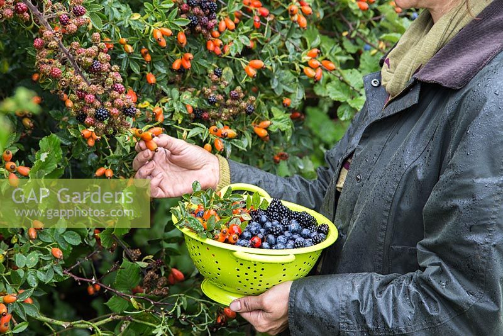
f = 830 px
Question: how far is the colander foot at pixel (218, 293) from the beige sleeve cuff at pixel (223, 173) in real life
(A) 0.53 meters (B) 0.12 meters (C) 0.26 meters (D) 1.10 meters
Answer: C

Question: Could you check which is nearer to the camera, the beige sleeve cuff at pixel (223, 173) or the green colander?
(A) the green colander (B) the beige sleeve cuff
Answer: A

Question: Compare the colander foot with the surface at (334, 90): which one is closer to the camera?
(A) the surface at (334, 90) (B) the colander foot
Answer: B

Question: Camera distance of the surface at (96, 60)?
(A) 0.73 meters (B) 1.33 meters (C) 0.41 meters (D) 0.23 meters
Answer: B

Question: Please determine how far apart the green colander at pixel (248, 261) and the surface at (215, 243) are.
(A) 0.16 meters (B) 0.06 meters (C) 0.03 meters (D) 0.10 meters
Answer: B

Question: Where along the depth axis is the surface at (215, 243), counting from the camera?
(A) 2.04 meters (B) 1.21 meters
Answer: B

